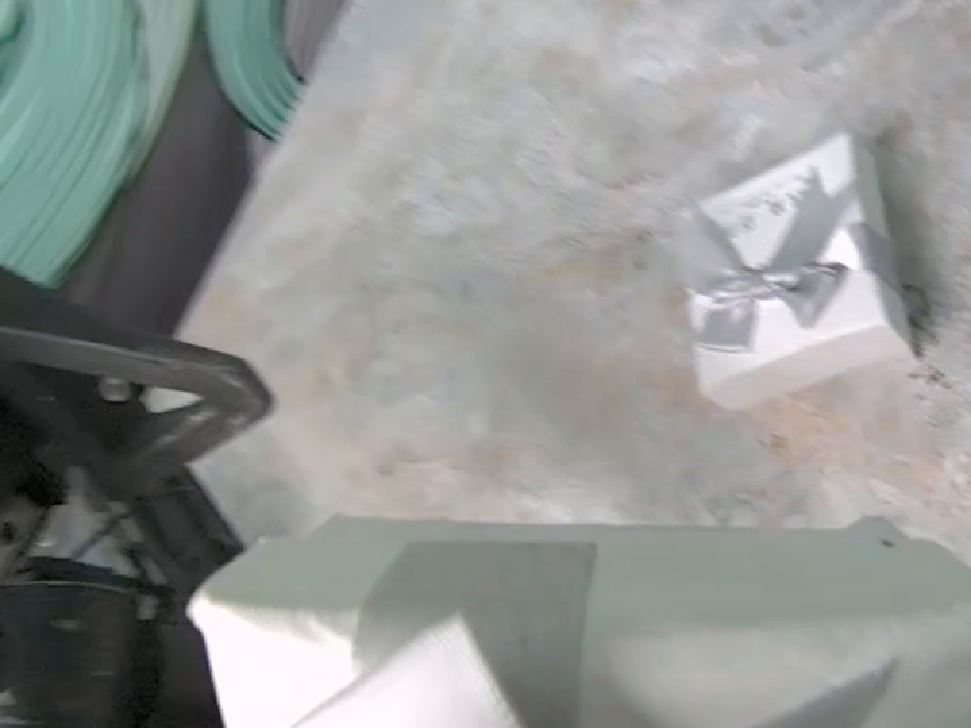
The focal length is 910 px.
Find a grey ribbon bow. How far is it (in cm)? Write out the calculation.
Location: (798, 277)
Edge pixels: (687, 288), (830, 247)
Apparent size = sqrt((830 - 687)**2 + (288 - 247)**2) = 149 px
Actual size ~ 5.4 cm
Depth = focal length * actual size / apparent size = 910 * 5.4 / 149 = 33.0 cm
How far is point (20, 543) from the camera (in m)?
0.242
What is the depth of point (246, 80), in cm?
65.4
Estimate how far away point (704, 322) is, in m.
0.342
